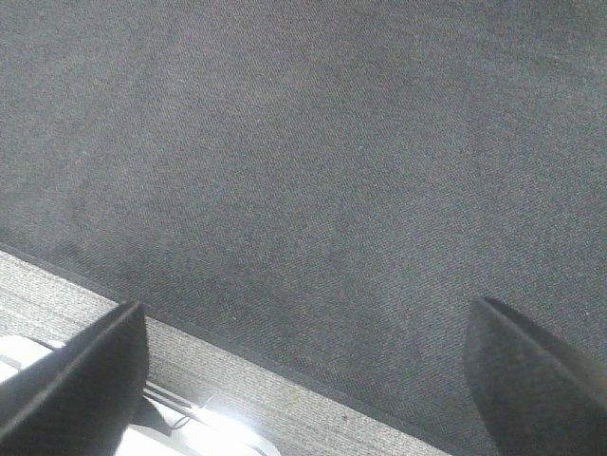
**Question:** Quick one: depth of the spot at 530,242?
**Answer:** 0.333 m.

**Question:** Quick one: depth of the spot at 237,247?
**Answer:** 0.343 m.

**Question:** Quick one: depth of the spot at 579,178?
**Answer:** 0.345 m.

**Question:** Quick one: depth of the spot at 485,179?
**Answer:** 0.349 m.

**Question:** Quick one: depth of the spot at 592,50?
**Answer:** 0.377 m.

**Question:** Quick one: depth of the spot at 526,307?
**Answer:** 0.319 m.

